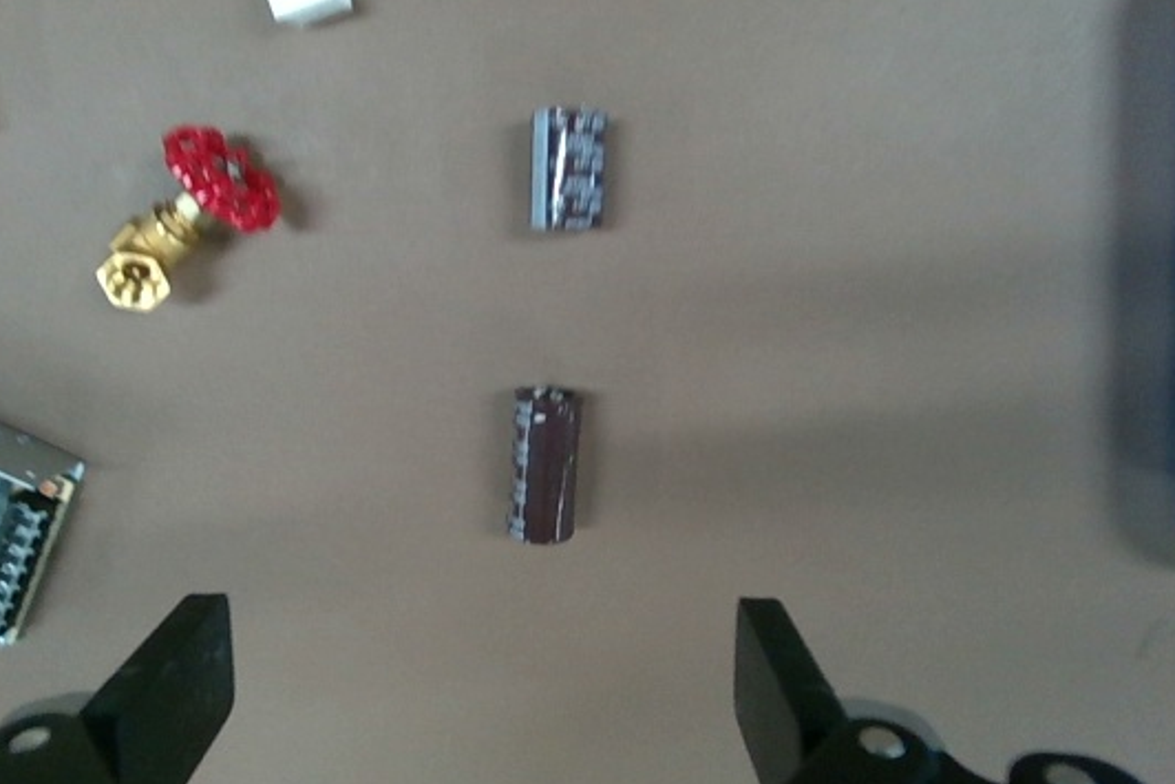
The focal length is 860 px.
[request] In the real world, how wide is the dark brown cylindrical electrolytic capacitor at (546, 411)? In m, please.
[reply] 0.025 m.
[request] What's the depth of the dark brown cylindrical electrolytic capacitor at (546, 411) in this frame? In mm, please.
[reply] 348 mm.
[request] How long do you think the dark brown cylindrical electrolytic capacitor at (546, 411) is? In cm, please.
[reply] 6.4 cm.
